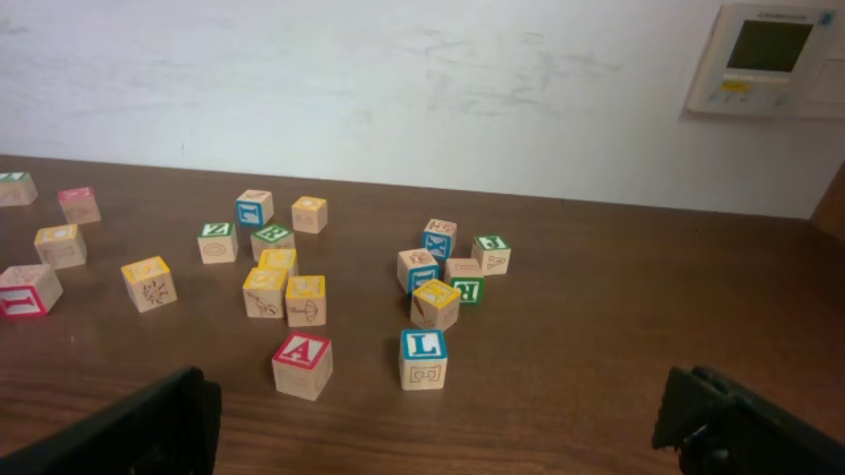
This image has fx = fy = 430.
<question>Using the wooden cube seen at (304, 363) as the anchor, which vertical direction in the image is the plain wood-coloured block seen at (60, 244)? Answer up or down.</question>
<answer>Up.</answer>
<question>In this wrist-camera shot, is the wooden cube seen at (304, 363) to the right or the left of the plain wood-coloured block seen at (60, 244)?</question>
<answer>Right.</answer>
